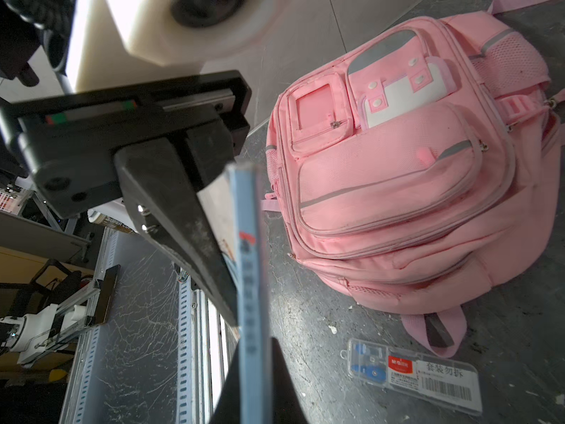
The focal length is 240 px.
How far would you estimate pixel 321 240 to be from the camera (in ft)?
1.151

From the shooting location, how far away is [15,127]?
0.078 meters

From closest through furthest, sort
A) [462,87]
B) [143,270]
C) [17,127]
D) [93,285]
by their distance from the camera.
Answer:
[17,127]
[462,87]
[143,270]
[93,285]

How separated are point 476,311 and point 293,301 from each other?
0.226 meters

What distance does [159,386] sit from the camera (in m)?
0.453

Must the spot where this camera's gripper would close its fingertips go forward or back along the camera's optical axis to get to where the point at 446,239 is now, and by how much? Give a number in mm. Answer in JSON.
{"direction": "forward", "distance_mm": 167}

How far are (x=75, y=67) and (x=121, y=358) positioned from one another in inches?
26.51

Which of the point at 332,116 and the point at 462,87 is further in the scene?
the point at 332,116

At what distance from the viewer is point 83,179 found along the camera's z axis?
0.292 feet

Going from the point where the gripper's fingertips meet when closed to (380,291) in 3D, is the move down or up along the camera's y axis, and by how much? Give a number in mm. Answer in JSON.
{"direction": "down", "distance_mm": 36}

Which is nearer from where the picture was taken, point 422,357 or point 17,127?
point 17,127

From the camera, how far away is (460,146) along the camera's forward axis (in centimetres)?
28.2

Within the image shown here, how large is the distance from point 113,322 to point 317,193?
657 mm

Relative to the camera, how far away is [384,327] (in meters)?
0.319

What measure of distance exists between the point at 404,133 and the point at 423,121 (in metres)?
0.024

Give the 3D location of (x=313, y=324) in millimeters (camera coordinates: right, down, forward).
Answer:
(44, 157, 362)

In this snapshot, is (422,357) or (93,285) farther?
(93,285)

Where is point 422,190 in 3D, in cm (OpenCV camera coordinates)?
(15.5, -2.2, 28.4)

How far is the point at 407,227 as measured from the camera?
0.285 meters

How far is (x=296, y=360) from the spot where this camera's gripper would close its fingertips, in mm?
303

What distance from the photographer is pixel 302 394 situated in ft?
1.089

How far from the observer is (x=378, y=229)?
30.4 centimetres

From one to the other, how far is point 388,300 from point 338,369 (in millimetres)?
121

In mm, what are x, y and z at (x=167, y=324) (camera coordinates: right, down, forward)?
(-258, 236, 509)

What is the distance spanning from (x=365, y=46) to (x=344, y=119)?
0.141 m

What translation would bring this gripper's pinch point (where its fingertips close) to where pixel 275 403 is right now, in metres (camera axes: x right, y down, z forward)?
(0.009, -0.004, -0.032)

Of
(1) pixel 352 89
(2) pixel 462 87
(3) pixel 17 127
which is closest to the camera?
(3) pixel 17 127
